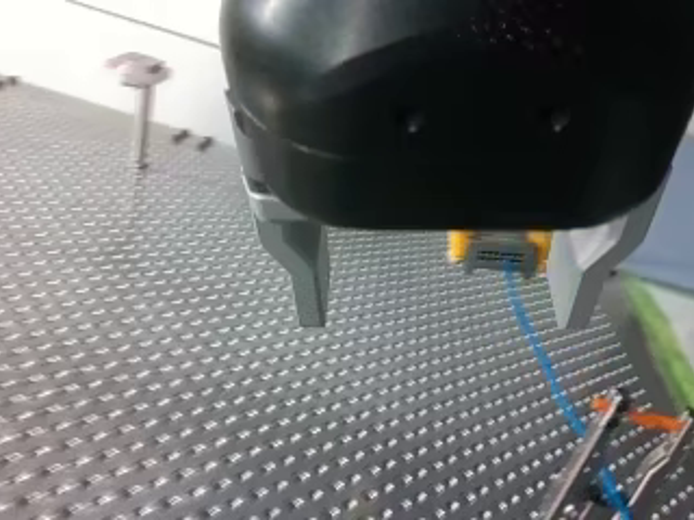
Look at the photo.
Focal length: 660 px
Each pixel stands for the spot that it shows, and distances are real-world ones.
A straight line from the spot at (83, 334) to the spot at (98, 336) would be 0.9 centimeters long.
Looking through the camera, the spot at (98, 336) is about 43.7 centimeters away.
Relative to the camera, the spot at (484, 302) sits at a depth of 63.8 centimeters.
